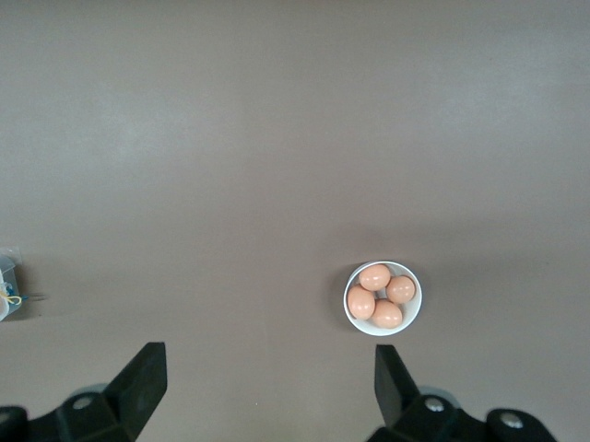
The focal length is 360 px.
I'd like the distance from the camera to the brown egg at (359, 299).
53.3 cm.
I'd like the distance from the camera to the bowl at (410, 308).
54.2 cm.
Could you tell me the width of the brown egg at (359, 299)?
4.0 cm.
